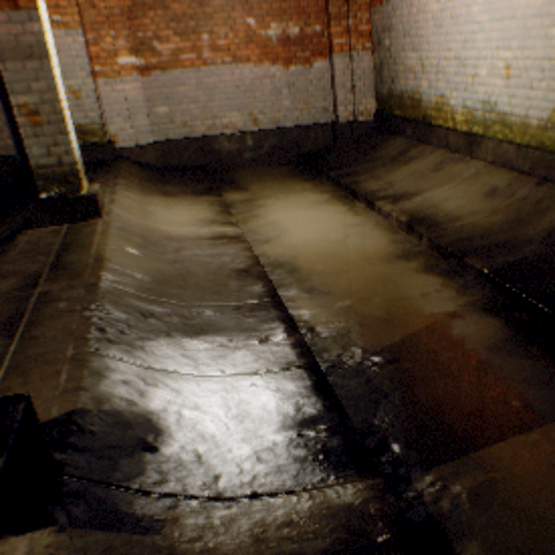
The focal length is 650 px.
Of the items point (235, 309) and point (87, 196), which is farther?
point (87, 196)

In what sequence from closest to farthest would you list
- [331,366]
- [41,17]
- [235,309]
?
1. [331,366]
2. [235,309]
3. [41,17]

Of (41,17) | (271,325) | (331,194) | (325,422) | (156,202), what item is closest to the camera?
(325,422)

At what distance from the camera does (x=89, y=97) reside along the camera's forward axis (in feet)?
35.9

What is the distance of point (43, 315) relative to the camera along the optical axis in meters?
4.27

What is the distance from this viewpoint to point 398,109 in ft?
35.8

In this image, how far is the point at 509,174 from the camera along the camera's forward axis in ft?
23.0

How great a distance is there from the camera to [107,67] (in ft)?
36.4

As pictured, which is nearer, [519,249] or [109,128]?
[519,249]

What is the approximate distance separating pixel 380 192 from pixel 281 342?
454 centimetres

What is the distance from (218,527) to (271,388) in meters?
1.28

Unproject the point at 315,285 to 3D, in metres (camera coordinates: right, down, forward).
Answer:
(0.36, 0.11, 5.70)

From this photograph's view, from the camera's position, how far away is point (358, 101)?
11.8 metres

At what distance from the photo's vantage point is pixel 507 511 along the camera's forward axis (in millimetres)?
2572

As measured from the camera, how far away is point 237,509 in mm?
2562

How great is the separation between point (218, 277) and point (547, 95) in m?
3.77

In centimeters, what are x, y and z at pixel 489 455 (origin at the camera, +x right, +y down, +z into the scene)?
(105, 88, 298)

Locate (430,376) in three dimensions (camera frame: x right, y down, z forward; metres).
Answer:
(0.95, 0.62, 3.84)

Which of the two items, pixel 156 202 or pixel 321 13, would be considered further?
pixel 321 13

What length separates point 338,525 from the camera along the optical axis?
2.45 meters

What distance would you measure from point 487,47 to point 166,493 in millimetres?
6810

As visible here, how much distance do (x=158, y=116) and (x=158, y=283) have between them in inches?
279

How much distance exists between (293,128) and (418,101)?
278 centimetres
